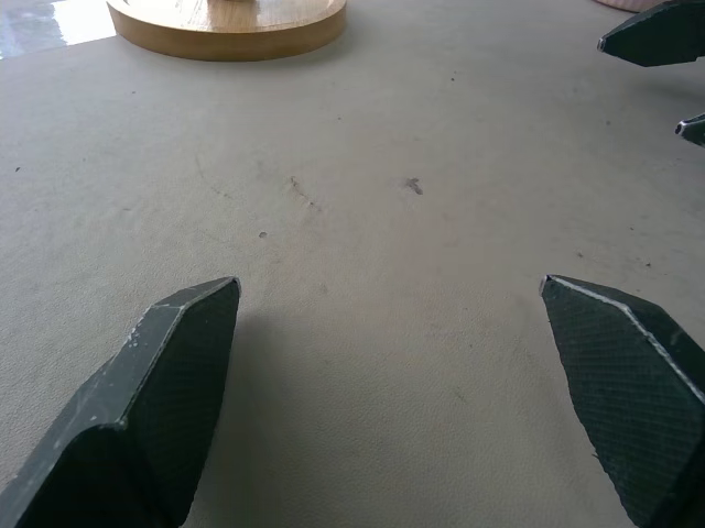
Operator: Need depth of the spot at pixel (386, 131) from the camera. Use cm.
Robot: 17.5
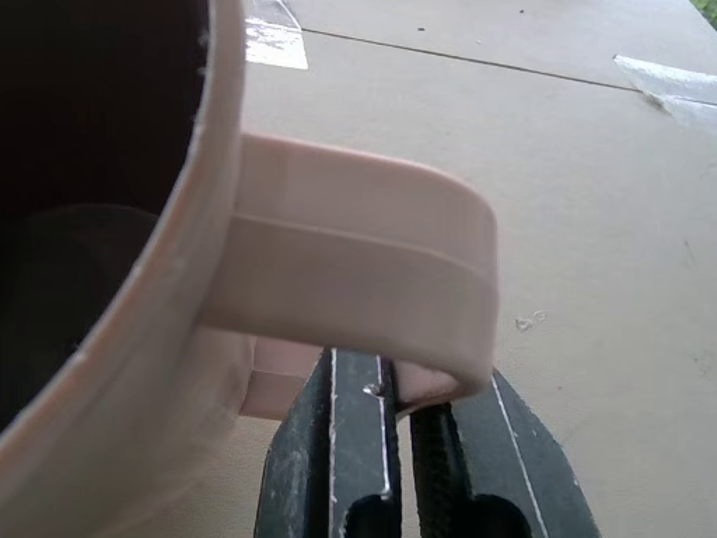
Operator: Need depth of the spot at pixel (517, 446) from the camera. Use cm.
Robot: 6.6
